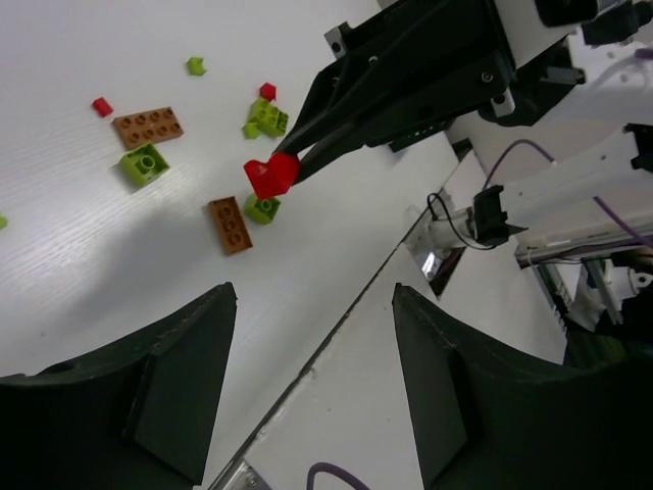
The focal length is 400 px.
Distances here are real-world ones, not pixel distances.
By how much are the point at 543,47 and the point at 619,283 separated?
61.49 inches

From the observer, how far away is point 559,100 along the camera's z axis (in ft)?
1.044

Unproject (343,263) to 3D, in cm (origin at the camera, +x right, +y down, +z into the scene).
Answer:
(1.9, 2.6, 57.3)

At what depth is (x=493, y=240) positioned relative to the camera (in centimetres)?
64.4

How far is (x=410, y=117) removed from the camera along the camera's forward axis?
21.2 centimetres

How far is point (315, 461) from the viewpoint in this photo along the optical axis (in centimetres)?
46.5

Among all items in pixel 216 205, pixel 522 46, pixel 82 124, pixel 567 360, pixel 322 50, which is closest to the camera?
pixel 522 46

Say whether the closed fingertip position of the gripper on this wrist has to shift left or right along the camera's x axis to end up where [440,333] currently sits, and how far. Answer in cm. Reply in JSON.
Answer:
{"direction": "right", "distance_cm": 3.3}

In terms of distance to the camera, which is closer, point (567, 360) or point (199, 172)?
point (199, 172)

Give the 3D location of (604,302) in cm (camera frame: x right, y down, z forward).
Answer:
(100.7, 21.0, 145.4)

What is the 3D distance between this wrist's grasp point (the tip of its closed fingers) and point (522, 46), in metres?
0.166

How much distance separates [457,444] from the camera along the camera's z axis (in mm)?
78

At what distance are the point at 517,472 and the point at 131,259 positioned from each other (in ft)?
1.274

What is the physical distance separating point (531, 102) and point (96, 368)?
1.109 ft

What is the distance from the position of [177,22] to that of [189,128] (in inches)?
5.26

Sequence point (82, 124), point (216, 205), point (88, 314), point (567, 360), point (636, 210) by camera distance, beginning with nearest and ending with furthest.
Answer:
point (88, 314)
point (82, 124)
point (216, 205)
point (636, 210)
point (567, 360)

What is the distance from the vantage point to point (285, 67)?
1.895 feet

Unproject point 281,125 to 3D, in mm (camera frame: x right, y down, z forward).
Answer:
(-64, -157, 522)

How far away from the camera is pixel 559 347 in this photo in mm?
1052

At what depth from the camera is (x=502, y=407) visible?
0.187 ft

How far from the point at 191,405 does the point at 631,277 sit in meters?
1.693

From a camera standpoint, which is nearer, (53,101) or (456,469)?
(456,469)

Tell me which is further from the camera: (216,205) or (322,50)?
(322,50)

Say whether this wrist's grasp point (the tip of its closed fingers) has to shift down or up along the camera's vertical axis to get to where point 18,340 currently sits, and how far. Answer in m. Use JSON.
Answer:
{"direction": "down", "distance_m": 0.056}

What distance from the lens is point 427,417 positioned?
10.3cm

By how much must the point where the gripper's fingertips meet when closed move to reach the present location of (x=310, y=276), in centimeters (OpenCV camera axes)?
(-1.9, 2.2, 37.9)

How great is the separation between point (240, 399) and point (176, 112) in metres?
0.323
